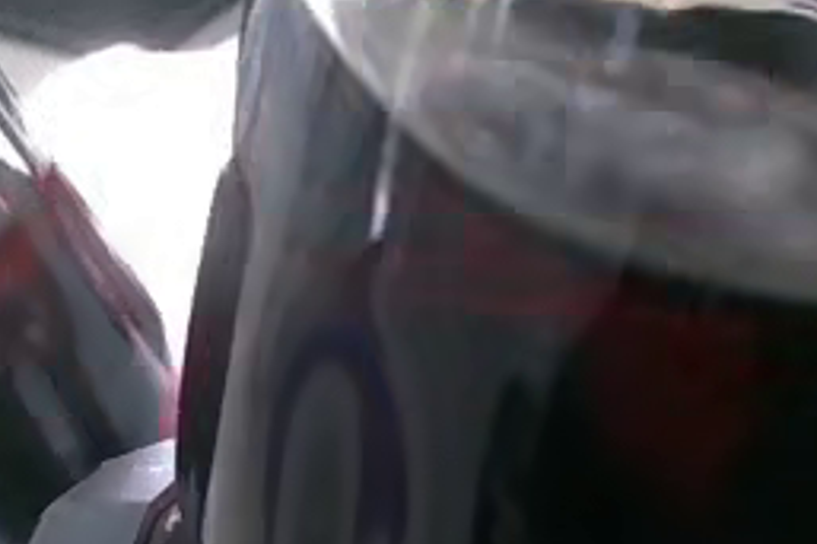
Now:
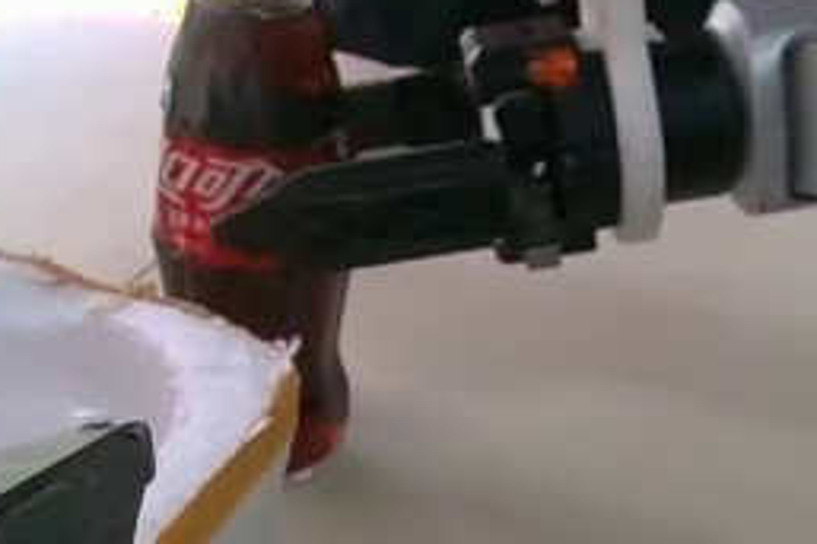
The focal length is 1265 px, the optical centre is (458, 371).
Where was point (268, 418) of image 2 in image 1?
out of view
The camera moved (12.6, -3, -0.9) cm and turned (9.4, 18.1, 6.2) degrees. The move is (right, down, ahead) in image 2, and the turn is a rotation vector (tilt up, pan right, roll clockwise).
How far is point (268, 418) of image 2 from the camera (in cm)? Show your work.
Same point in image 1: out of view, so can't triangulate
Depth ≈ 24.0 cm
